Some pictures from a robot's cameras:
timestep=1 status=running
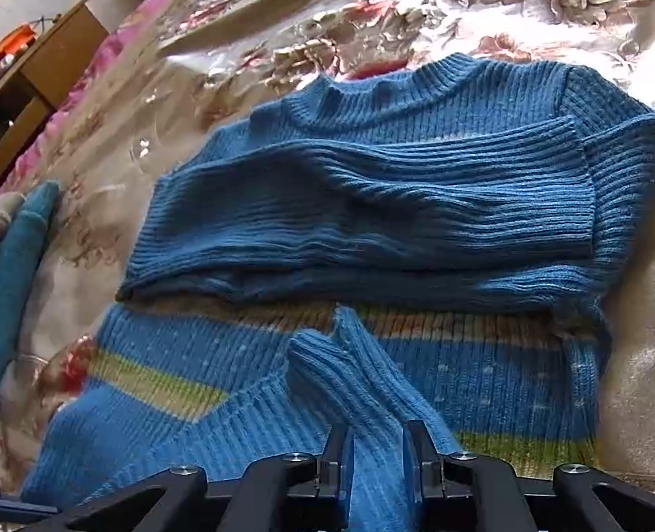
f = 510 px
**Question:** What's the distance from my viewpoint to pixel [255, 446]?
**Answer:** 204 millimeters.

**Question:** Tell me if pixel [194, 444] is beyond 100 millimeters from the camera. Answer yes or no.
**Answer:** Yes.

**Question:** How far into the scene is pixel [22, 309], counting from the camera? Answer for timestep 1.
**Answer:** 466 millimeters.

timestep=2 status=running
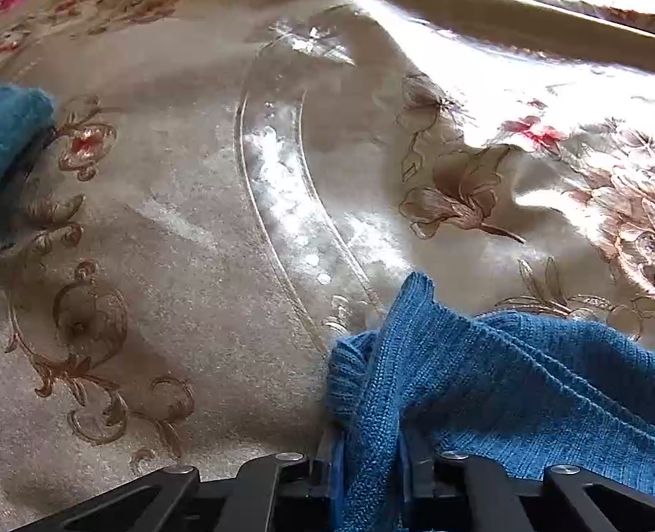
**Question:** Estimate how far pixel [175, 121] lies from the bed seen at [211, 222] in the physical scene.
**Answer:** 72 millimeters.

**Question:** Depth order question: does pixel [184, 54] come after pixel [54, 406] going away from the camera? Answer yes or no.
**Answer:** Yes.

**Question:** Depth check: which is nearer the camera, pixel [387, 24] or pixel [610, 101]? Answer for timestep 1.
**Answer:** Pixel [610, 101].

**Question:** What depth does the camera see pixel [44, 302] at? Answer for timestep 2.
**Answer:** 186 millimeters.

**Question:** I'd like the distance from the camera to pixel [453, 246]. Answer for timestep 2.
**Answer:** 212 millimeters.

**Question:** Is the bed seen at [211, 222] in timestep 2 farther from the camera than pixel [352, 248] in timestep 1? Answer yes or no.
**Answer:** No.

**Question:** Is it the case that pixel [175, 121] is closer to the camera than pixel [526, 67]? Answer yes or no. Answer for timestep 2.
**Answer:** Yes.

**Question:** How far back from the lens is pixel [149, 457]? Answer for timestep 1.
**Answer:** 217 millimeters.

